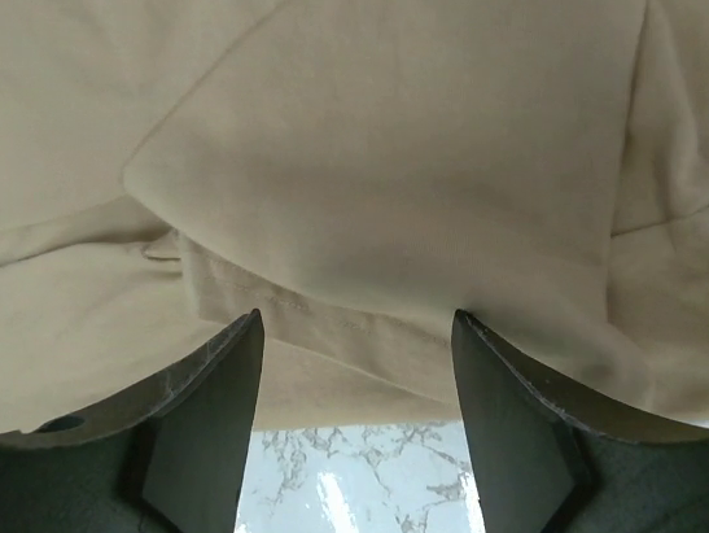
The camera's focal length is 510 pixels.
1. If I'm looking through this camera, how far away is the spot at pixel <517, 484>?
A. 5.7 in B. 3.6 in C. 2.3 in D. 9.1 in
B. 3.6 in
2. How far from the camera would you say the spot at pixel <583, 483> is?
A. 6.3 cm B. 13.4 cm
A. 6.3 cm
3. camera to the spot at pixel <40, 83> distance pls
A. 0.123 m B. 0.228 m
B. 0.228 m
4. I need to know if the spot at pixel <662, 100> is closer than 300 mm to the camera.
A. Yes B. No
A. Yes
